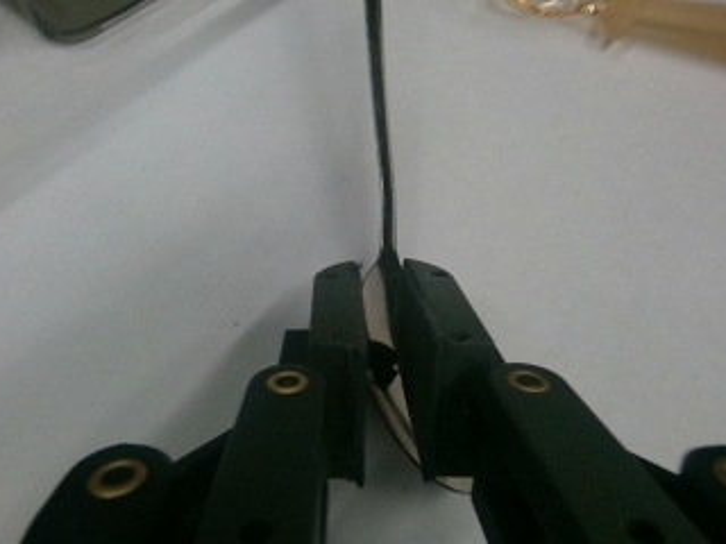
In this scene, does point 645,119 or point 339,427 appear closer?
point 339,427

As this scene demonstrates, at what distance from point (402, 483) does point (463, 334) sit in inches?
1.87

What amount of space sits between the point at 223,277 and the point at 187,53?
3.18 inches

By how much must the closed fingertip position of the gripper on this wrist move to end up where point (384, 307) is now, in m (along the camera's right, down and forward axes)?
(0.001, 0.000, -0.010)

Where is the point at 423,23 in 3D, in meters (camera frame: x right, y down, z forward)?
(0.021, -0.088, 0.175)

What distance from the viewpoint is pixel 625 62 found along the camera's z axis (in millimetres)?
182

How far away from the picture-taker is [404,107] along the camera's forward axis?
0.157 m

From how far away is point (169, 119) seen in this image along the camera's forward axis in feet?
0.465

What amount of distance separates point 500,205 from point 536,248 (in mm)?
16

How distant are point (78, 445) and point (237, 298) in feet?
0.153

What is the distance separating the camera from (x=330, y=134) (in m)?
0.148

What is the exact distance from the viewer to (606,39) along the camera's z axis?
0.185 m

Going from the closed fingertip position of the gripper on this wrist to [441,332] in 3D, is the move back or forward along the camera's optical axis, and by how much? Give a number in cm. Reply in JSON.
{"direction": "back", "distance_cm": 3.5}

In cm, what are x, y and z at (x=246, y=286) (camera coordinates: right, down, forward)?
(-3.0, 0.4, 12.3)

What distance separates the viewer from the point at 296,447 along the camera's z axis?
5.8cm

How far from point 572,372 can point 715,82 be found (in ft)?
0.436

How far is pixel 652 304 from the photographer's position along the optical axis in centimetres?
13.8

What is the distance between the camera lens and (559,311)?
0.437 feet

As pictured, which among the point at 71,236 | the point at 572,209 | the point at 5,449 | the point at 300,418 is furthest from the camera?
the point at 572,209

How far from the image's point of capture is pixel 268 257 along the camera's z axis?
0.127 meters

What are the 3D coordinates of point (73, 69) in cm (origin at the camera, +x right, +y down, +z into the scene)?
(-8.8, -6.2, 14.5)

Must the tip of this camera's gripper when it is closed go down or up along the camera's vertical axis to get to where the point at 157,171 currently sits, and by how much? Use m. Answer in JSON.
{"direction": "up", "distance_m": 0.035}

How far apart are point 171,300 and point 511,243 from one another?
9.2 cm

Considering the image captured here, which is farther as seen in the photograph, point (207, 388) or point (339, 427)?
point (207, 388)

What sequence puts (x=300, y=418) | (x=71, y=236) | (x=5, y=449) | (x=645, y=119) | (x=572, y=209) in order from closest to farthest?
(x=300, y=418) → (x=5, y=449) → (x=71, y=236) → (x=572, y=209) → (x=645, y=119)

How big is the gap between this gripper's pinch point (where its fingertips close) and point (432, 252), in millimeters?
29

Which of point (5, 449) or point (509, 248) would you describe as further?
point (509, 248)
